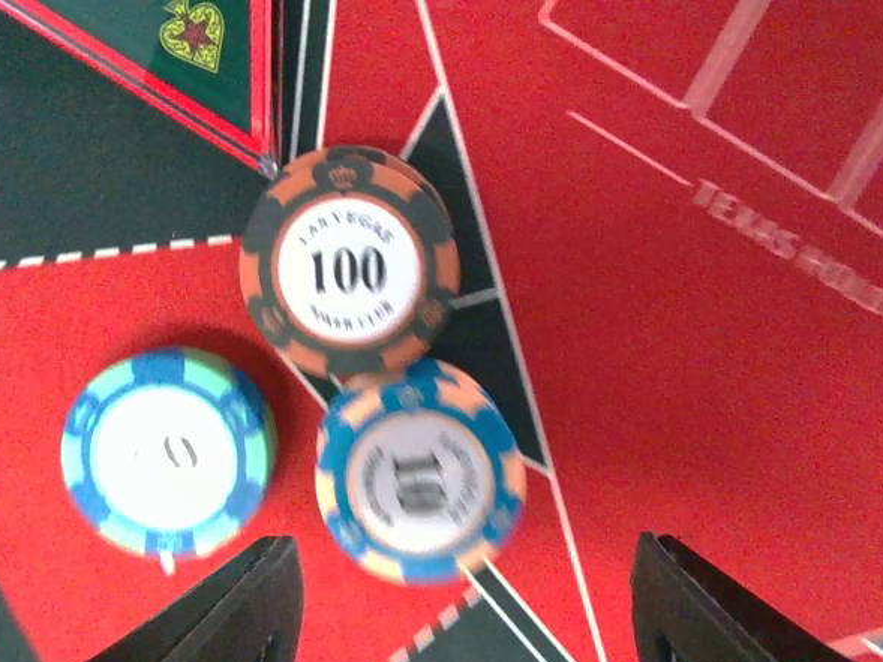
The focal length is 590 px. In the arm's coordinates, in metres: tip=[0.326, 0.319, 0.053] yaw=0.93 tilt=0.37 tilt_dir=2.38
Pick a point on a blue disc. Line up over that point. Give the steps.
Blue disc: pixel (168, 445)
Going straight down, the gripper lands at: (462, 531)
Error right in the image ≈ -0.057 m
Error up in the image ≈ 0.016 m
Image right, in the arm's axes = (cos(yaw), sin(yaw)) = (cos(0.93), sin(0.93)) = (0.598, 0.802)
Image up, in the arm's axes = (-sin(yaw), cos(yaw)) = (-0.802, 0.598)
Move = error right · image right + error up · image up = -0.057 · (0.598, 0.802) + 0.016 · (-0.802, 0.598) = (-0.047, -0.036) m
Target = tip + move = (0.326, 0.319) + (-0.047, -0.036) = (0.279, 0.283) m
Distance to move = √((-0.047)² + (-0.036)²) = 0.059 m
Lined up already (within 0.02 m)? 0.059 ≥ 0.02, so no
